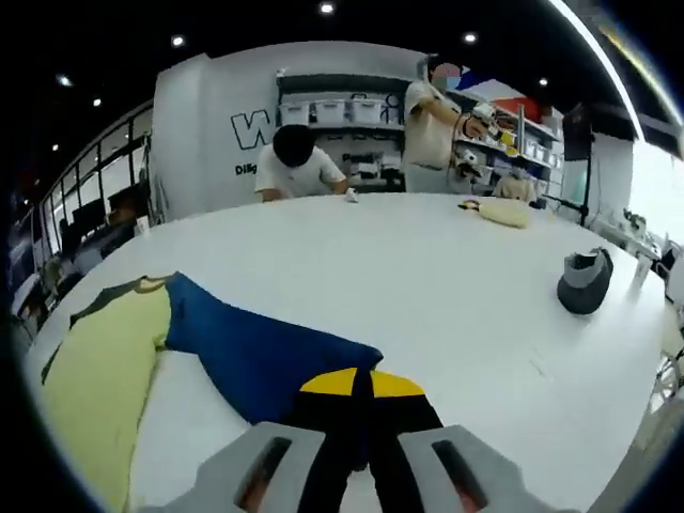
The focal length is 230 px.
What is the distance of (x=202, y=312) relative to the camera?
0.842ft

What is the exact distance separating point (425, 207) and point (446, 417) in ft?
2.495

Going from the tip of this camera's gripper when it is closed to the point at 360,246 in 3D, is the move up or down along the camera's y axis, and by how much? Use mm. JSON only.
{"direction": "up", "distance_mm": 103}

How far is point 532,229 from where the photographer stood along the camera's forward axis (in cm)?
61.4

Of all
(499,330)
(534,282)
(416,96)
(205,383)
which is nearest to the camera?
(205,383)

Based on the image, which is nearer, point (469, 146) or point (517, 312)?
point (517, 312)

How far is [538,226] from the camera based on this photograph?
2.140ft

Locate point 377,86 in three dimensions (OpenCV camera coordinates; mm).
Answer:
(256, -2038, 1903)

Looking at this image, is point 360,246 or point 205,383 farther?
point 360,246

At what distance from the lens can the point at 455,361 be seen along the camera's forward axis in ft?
0.662

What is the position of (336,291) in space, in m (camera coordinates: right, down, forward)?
(-0.027, 0.032, 0.326)

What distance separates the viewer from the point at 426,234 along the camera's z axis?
532 millimetres

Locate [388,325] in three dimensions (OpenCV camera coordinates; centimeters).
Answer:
(4.0, 6.6, 25.9)

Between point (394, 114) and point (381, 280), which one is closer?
point (381, 280)

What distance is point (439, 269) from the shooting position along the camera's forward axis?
37.4 centimetres

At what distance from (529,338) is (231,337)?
0.354 m

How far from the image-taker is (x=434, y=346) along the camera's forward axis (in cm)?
22.3

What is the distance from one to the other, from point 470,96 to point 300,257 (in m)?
2.727

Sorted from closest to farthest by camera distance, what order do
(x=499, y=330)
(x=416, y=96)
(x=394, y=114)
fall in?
(x=499, y=330) < (x=416, y=96) < (x=394, y=114)

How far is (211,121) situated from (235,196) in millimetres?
1037

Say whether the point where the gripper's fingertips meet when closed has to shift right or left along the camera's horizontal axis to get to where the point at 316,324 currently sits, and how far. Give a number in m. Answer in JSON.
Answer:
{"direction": "left", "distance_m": 0.057}

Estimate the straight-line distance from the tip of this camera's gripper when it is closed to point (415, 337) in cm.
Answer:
12.7

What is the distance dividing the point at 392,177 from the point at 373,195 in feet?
4.156

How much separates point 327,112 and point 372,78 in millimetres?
636

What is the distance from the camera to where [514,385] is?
0.160 meters

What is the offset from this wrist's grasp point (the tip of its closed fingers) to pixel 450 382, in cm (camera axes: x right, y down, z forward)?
(7.9, 5.1, 5.3)

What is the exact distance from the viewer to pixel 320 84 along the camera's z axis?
1798mm
